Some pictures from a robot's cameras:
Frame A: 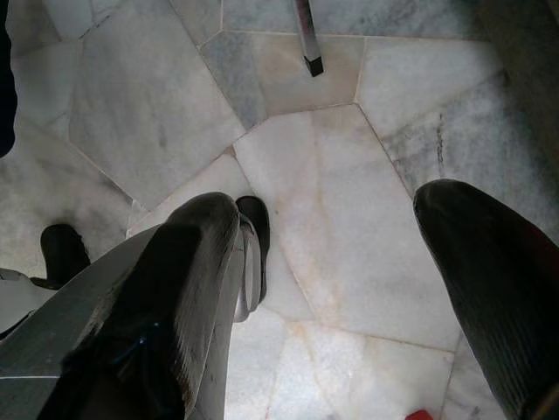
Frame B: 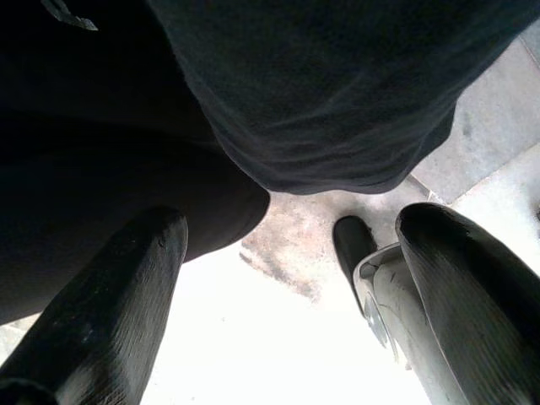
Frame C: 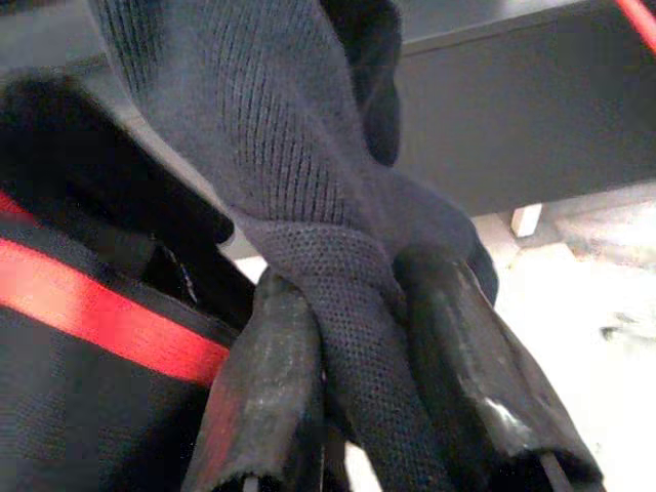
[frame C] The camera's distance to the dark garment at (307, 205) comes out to 7 centimeters.
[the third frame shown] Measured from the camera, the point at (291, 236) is 7 centimeters away.
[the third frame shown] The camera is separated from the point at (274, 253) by 7 centimeters.
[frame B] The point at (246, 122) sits 9 centimeters from the camera.
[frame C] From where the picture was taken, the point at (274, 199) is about 7 centimeters away.
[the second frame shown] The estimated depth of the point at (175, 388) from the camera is 68 centimeters.
